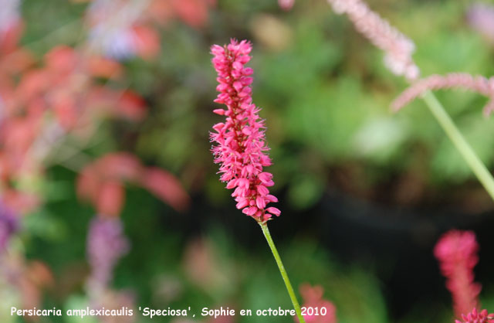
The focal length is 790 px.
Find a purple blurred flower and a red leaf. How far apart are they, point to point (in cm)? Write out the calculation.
Purple blurred flower: at (105, 249), depth ≈ 51.4 cm
Red leaf: at (110, 198), depth ≈ 72.5 cm
Difference across the image ≈ 4.0 cm
Depth difference = 72.5 - 51.4 = 21.1 cm
Total distance = √(difference across the image² + depth difference²) = √(4.0² + 21.1²) = 21.5 cm
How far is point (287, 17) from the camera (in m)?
0.899
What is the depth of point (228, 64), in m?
0.304
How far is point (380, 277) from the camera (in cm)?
77.7
